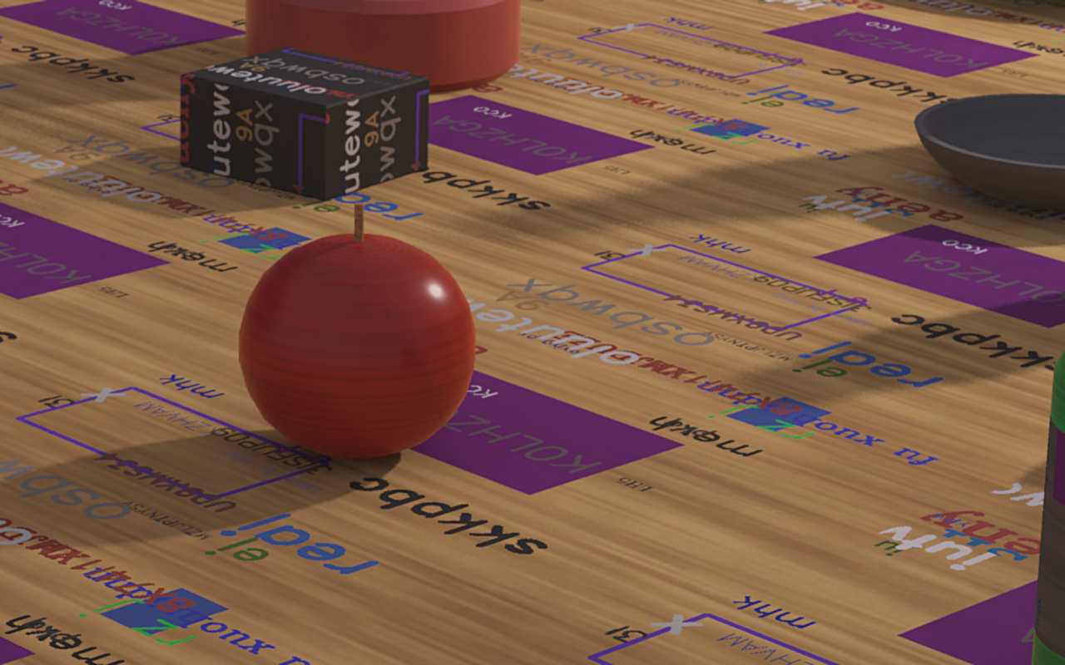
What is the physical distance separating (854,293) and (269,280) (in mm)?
236

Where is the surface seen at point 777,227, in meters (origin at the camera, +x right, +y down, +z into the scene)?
(0.079, -0.034, 1.181)

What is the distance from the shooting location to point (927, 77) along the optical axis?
1378mm

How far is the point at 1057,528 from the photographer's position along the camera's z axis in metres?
0.805

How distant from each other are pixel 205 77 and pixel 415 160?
0.249ft

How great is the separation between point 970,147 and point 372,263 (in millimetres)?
366

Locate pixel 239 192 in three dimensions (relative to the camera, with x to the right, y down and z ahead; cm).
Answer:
(-9.7, -4.6, 120.3)

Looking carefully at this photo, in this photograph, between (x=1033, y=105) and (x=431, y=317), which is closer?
(x=431, y=317)

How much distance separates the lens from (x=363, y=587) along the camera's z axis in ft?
2.879

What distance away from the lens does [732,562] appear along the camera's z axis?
2.951ft

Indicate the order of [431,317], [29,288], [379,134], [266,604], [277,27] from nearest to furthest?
[266,604] → [431,317] → [29,288] → [379,134] → [277,27]

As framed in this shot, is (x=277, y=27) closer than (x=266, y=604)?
No

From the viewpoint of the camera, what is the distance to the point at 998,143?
1.257m

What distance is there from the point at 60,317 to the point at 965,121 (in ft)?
1.142

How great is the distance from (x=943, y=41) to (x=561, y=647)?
0.638m

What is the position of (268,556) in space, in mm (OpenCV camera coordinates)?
(-65, 55, 895)

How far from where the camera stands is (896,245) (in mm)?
1165

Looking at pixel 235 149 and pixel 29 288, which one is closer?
pixel 29 288

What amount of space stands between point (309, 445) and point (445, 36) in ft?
1.319

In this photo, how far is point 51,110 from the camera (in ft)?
4.255

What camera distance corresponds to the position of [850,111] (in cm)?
132.6

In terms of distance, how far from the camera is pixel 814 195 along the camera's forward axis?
3.996ft

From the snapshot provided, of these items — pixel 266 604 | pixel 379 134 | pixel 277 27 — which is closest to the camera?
pixel 266 604
